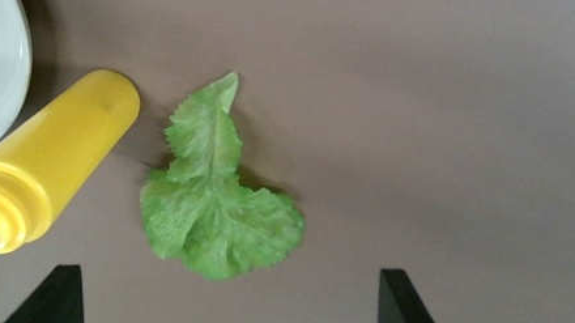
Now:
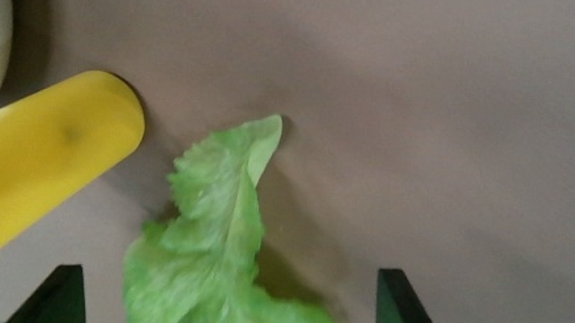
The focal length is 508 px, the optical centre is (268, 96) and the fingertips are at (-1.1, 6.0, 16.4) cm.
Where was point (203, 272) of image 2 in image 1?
[199, 193]
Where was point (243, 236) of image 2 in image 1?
[226, 153]
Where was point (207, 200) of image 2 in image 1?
[194, 141]
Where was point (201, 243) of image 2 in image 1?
[195, 172]
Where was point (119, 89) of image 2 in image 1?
[120, 79]
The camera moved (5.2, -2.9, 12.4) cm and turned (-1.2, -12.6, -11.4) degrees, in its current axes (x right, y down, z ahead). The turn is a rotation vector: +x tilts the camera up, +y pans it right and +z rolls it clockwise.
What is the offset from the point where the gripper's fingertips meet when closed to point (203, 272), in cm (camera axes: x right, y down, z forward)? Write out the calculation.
Same point in image 1: (199, 193)
Lens distortion: small
With the camera's turn undone = (199, 193) rotated by (1.2, 12.6, 11.4) degrees = (294, 177)
Shift in y = 177 - 272 = -95 px
Pixels from centre = 177 - 96 = 81 px
Depth = (focal length * move down - pixels from centre * move ahead) / shift = (508 * (-2.9) - 81 * 12.4) / (-95) = (-1473.2 - 1004.4) / (-95) = -2477.6 / (-95) = 26.1 cm
Right of the camera = (x - centre x) * depth / focal length = (203 - 268) * 26.1 / 508 = -3.3 cm
Down from the camera = (y - centre y) * depth / focal length = (272 - 96) * 26.1 / 508 = 9.0 cm
Offset = (right, down, depth) - fingertips = (-3.3, 9.0, 26.1) - (-1.1, 6.0, 16.4) = (-2.2, 3.0, 9.7) cm
If I closed now, would that point be between the fingertips? no
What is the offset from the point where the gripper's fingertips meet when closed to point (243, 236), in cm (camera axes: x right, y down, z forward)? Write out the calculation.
Same point in image 1: (226, 153)
Lens distortion: small
With the camera's turn undone = (226, 153) rotated by (1.2, 12.6, 11.4) degrees = (328, 144)
Shift in y = 144 - 236 = -92 px
Pixels from centre = 144 - 96 = 48 px
Depth = (focal length * move down - pixels from centre * move ahead) / shift = (508 * (-2.9) - 48 * 12.4) / (-92) = (-1473.2 - 595.2) / (-92) = -2068.4 / (-92) = 22.5 cm
Right of the camera = (x - centre x) * depth / focal length = (243 - 268) * 22.5 / 508 = -1.1 cm
Down from the camera = (y - centre y) * depth / focal length = (236 - 96) * 22.5 / 508 = 6.2 cm
Offset = (right, down, depth) - fingertips = (-1.1, 6.2, 22.5) - (-1.1, 6.0, 16.4) = (0.0, 0.2, 6.1) cm
If I closed now, would that point be between the fingertips? no
